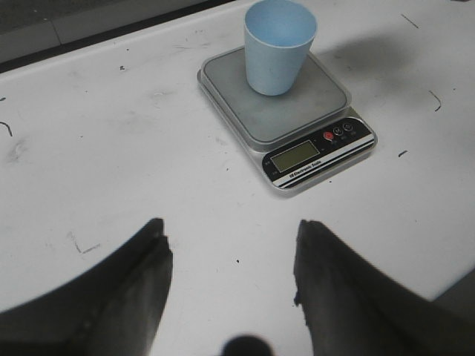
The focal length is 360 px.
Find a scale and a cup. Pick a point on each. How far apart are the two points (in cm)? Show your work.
Scale: at (302, 135), depth ~ 41.8 cm
Cup: at (279, 26), depth ~ 40.9 cm
Offset in the image plane ~ 12.4 cm
Depth offset = 41.8 - 40.9 = 0.9 cm
Distance = sqrt(offset in the image plane**2 + depth offset**2) = sqrt(12.4**2 + 0.9**2) = 12.4 cm
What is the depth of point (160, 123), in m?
0.444
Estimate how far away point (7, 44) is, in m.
0.455
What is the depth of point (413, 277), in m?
0.359
